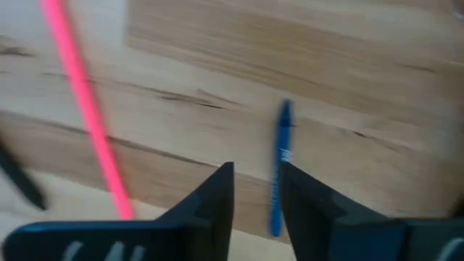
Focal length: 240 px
Someone told to hand over the left one of the blue pen at pixel (283, 138) and the pink-red stick at pixel (88, 115), as seen in this photo, gives the blue pen at pixel (283, 138). Was that wrong?
1. yes
2. no
=> 1
To drag the blue pen at pixel (283, 138) away from the pink-red stick at pixel (88, 115), should I pull it leftward in the picture?
1. no
2. yes
=> 1
